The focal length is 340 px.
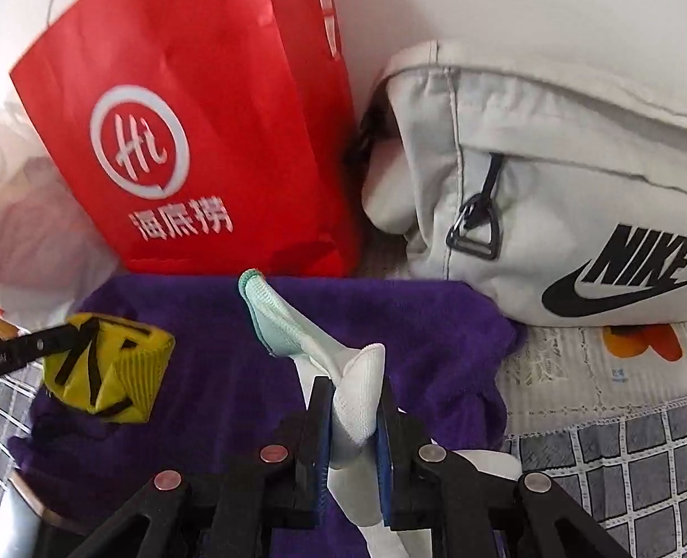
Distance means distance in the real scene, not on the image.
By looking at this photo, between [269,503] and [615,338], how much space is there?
0.851 ft

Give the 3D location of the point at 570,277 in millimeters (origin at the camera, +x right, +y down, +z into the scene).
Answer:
(135, -3, 174)

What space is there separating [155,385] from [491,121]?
24.4 cm

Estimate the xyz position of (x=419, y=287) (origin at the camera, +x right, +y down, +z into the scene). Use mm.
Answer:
(48, 5, 215)

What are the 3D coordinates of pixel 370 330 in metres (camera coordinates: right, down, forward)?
(0.018, 0.034, 0.225)

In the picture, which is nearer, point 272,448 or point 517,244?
point 272,448

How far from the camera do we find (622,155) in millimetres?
133

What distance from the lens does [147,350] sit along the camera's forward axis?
0.593ft

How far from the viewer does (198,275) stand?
26.4cm

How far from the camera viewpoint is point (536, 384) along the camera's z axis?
191 millimetres

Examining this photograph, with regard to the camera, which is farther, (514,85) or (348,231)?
(348,231)

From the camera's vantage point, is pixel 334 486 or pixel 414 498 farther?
pixel 334 486

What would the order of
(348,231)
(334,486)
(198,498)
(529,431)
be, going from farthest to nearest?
1. (348,231)
2. (529,431)
3. (334,486)
4. (198,498)

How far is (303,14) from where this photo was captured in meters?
0.151

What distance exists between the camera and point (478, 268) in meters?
0.197

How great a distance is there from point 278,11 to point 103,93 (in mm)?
121

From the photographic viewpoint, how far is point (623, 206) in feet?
0.468

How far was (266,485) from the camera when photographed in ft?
0.204

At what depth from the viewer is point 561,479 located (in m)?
0.142

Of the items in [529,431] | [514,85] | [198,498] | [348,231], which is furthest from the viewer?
[348,231]

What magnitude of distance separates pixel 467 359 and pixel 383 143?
6.22 inches

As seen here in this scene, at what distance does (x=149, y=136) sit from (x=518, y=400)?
283 mm

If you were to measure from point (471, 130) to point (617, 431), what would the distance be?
0.205 metres
